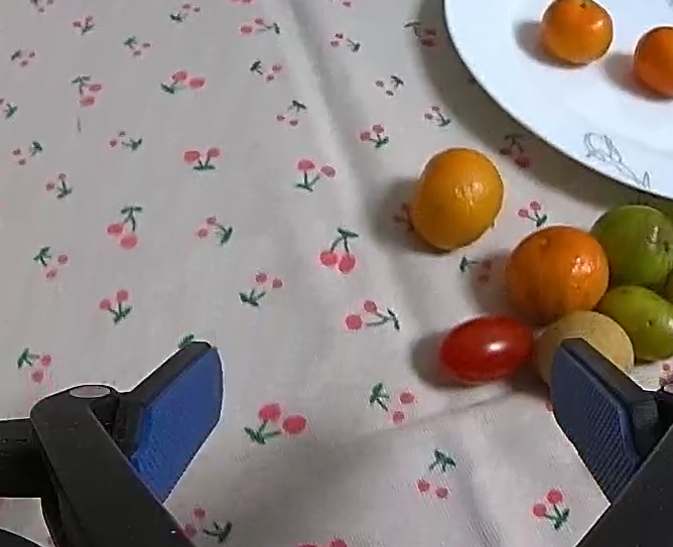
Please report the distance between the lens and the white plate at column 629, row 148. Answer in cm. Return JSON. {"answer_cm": 27.9}
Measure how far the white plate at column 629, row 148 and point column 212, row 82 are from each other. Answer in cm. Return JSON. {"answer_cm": 17.3}
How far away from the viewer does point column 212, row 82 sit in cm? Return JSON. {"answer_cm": 30.5}
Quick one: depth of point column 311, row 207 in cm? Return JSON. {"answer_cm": 26.9}
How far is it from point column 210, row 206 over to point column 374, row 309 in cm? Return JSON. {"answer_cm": 7.2}
